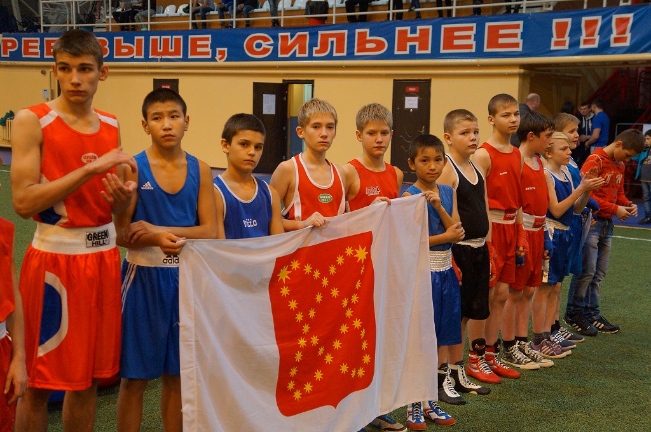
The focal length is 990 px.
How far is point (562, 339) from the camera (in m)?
6.093
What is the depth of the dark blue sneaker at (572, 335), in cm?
630.1
